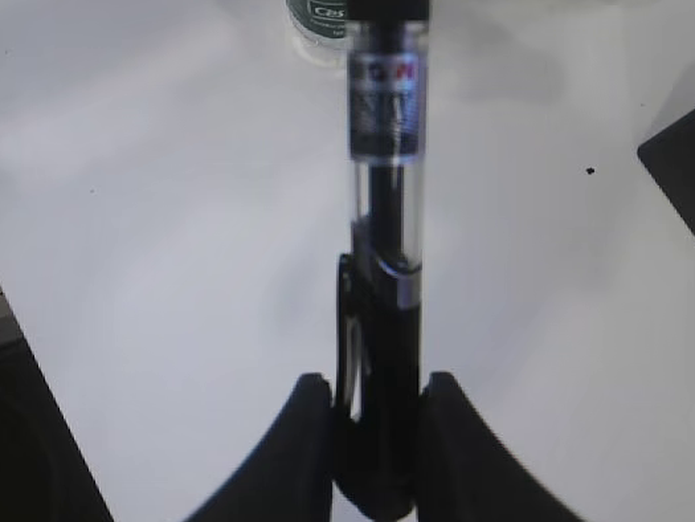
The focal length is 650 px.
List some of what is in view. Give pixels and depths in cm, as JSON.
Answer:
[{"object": "pen", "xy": [384, 160], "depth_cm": 9.9}]

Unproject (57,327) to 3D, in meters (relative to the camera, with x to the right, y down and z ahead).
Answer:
(-0.172, 0.040, 0.398)

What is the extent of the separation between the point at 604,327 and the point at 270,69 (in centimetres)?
26.2

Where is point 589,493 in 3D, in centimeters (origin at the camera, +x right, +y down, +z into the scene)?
(14.1, 13.5, 37.4)

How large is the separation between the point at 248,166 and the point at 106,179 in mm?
87

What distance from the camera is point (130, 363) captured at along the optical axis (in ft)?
1.290

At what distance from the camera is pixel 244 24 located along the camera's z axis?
0.422m

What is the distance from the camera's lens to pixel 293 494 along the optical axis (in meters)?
0.079

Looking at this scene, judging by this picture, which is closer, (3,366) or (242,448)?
(242,448)

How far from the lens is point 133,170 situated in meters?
0.410

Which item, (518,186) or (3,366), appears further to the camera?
(3,366)

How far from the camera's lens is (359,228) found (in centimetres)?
10.4

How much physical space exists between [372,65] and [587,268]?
33.2 centimetres

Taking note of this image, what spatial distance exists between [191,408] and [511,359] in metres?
0.192

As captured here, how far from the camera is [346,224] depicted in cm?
40.0

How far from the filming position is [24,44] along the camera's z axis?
0.425 m

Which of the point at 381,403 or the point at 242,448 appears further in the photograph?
the point at 242,448

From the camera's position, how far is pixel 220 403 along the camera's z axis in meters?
0.387
